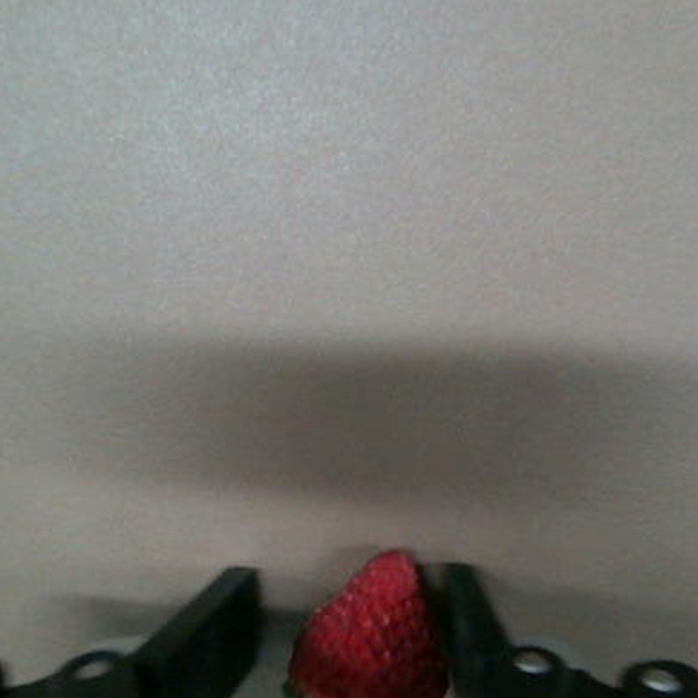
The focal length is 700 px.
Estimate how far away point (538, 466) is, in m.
0.148
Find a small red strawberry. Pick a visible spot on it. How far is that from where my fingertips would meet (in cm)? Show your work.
Where the fingertips would meet: pixel (345, 598), depth ≈ 16.4 cm
Small red strawberry: pixel (366, 688), depth ≈ 13.0 cm
Ahead = object depth − fingertip depth = 13.0 − 16.4 = -3.4 cm
Right of the fingertips ≈ 0.6 cm
Down from the fingertips ≈ 0.4 cm
Total distance = √(ahead² + right² + down²) = √((-3.4)² + 0.6² + 0.4²) = 3.5 cm
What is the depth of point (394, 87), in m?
0.138
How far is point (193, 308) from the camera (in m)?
0.141
